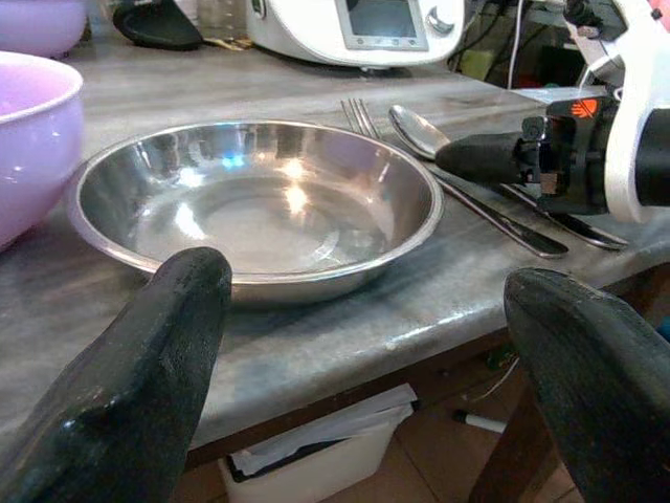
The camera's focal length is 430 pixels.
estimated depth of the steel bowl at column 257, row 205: 23 cm
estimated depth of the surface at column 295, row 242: 21 cm
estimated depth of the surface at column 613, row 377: 6 cm
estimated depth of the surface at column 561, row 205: 22 cm
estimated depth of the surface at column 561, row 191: 22 cm
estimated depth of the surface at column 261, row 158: 25 cm
